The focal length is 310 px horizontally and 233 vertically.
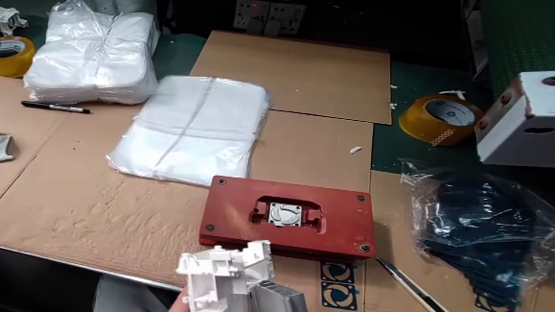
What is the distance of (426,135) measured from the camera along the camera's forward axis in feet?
2.063

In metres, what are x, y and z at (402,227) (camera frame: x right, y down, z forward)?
(0.176, 0.140, 0.492)

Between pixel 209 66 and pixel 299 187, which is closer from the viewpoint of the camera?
pixel 299 187

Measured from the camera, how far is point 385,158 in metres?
0.598

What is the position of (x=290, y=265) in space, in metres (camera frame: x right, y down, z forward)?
(0.020, 0.197, 0.413)

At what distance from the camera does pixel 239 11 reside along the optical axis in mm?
884

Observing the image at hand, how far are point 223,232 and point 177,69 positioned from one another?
49.1 cm

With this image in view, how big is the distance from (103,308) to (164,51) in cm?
71.5

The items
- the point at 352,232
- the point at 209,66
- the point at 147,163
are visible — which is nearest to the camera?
the point at 352,232

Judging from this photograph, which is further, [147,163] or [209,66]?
[209,66]

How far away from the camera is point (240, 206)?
0.388 m

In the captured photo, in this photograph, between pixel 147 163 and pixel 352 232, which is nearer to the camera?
pixel 352 232

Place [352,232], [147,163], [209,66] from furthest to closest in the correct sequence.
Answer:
[209,66], [147,163], [352,232]

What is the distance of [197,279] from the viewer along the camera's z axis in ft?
0.588

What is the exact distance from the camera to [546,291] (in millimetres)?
466

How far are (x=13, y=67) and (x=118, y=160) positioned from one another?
1.261ft

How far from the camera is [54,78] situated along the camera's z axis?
1.645 ft

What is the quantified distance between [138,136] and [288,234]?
328mm

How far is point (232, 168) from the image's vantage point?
49.7 centimetres

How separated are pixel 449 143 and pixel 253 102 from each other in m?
0.350

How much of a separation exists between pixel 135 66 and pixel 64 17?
0.251 meters

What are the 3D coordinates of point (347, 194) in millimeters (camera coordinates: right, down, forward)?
(88, 69, 437)

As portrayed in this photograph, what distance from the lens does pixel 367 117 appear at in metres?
0.647
